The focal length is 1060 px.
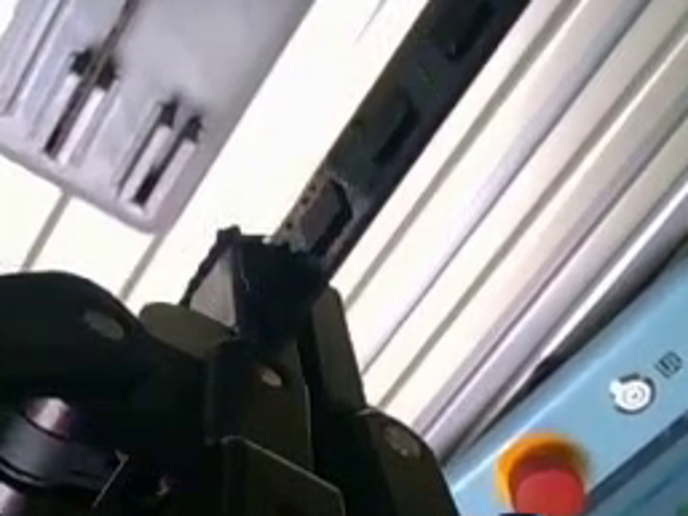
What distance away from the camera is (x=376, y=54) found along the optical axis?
0.395 meters

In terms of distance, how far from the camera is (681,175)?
1.387ft

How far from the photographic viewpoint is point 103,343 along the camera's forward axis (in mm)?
106

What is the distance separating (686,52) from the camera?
404 mm

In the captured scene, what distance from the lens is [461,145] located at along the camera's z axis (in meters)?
0.411

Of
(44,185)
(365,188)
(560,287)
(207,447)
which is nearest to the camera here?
(207,447)

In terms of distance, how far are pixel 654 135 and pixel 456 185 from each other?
0.075m

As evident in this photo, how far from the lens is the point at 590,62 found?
403 millimetres

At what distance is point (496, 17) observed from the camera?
14.8cm

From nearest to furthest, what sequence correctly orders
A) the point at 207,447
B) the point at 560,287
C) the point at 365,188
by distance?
the point at 207,447
the point at 365,188
the point at 560,287

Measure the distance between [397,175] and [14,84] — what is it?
257 millimetres

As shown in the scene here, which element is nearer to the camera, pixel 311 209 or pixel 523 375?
pixel 311 209

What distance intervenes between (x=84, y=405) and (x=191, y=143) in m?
0.284

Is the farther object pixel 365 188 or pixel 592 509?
pixel 592 509

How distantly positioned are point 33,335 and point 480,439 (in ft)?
1.144

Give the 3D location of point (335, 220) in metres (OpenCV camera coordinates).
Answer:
(-0.001, -0.005, 0.158)

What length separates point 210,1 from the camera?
1.240ft

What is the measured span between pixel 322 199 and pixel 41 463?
0.237 ft

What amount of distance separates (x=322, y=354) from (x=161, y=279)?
293mm

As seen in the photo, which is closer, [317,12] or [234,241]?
[234,241]

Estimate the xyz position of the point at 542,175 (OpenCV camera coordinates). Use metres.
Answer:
(0.074, -0.031, 0.418)

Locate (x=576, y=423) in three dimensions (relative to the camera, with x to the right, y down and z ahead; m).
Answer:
(0.091, 0.066, 0.425)

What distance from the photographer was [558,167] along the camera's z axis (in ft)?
1.369
